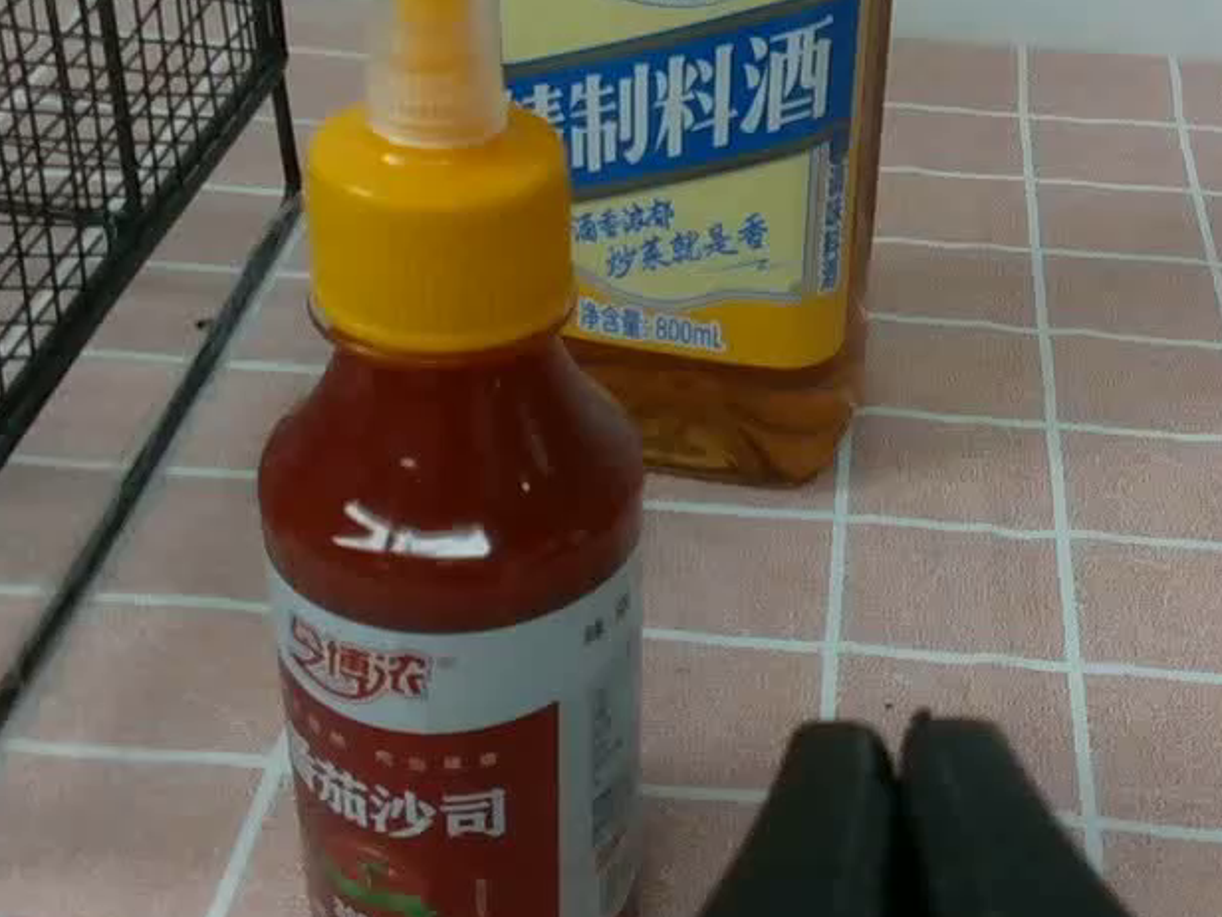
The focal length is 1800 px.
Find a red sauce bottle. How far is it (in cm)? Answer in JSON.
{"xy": [453, 457], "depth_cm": 24.7}
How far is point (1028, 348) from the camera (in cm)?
48.3
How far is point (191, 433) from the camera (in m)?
0.426
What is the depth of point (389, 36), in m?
0.229
